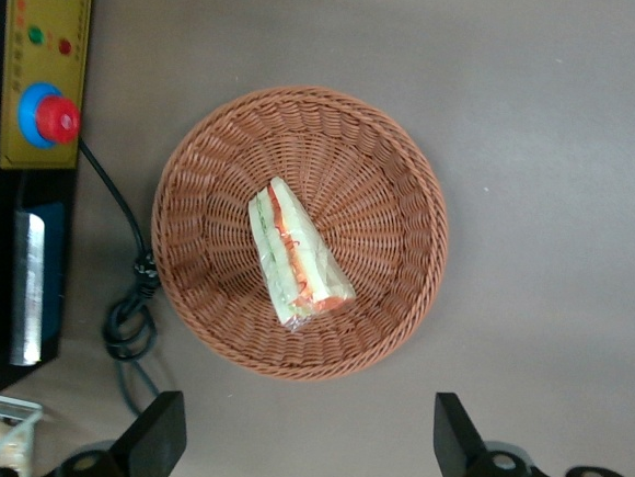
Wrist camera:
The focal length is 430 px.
Along the approach direction, how far is the basket at (396,158) past the fingertips? In cm, please.
Answer:
25.9 cm
how about the basket at (396,158), up or down from the gripper axis in the gripper cam?
Answer:
Up
how much left or right till im lined up with the basket at (396,158)
In cm, please.
Answer:
Right 6.3 cm
